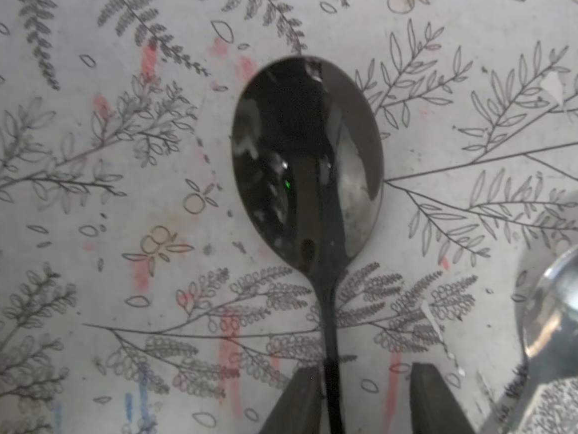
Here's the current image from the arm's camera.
(1) When you look at this picture and think about how far things are from the camera, which would you say is nearer, the spot at <265, 207> or the spot at <54, 339>?
Solution: The spot at <265, 207> is closer to the camera.
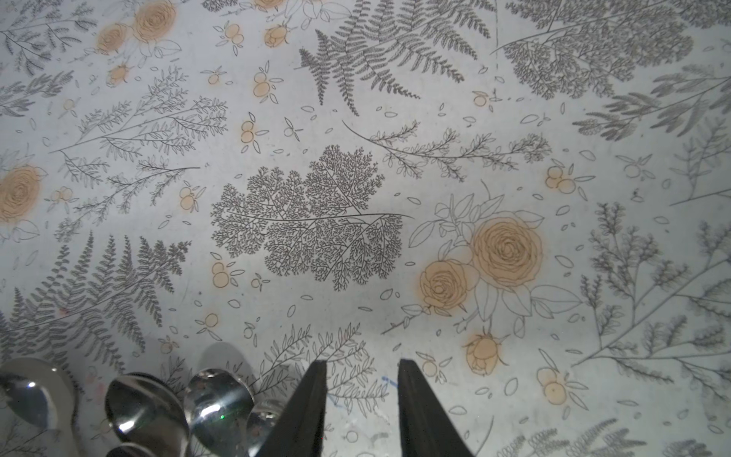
(2) When you look at this picture and think about how far things are from the camera, which would you say is nearer, the spot at <83, 138> or the spot at <546, 197>?
Solution: The spot at <546, 197> is closer to the camera.
